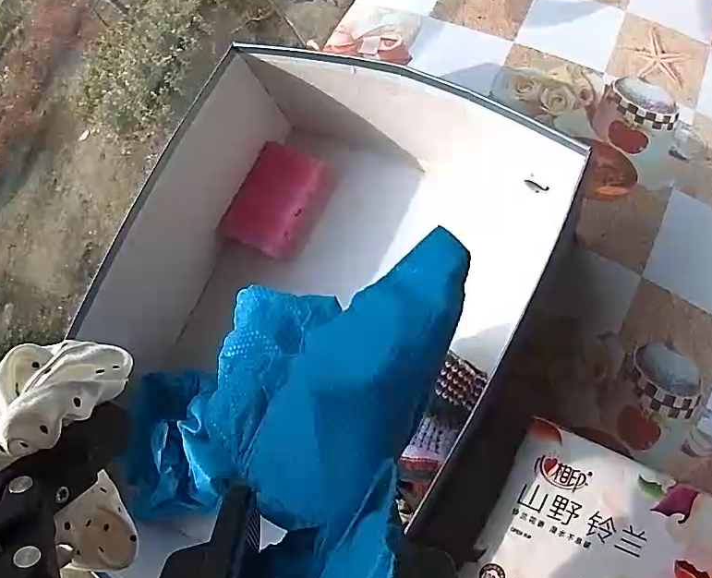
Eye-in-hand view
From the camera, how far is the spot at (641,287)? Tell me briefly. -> Roughly 29.8 centimetres from the viewpoint.
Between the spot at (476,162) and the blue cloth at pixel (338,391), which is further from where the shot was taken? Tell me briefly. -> My answer is the spot at (476,162).
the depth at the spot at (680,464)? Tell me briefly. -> 26.6 centimetres, roughly.
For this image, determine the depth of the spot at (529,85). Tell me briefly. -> About 35.0 centimetres from the camera.
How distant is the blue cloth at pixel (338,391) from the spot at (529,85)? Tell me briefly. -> Looks like 31.2 centimetres.
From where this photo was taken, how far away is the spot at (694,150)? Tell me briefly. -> It's 30.8 centimetres away.
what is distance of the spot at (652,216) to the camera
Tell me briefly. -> Close to 30.6 centimetres.
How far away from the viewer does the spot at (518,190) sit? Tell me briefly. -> Roughly 31.1 centimetres from the viewpoint.
